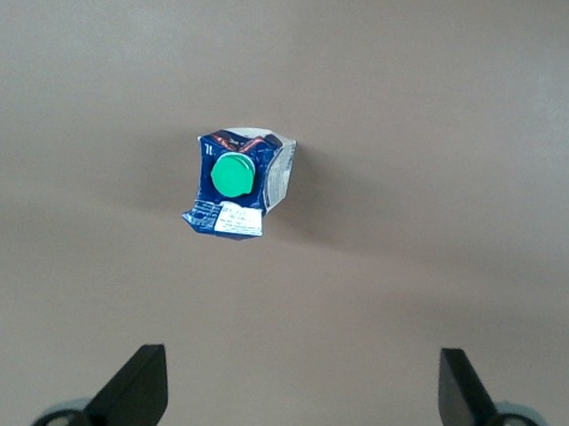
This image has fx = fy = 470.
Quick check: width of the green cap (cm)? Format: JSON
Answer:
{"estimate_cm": 3.4}
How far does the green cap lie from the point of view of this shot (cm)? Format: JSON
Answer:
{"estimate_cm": 36.3}
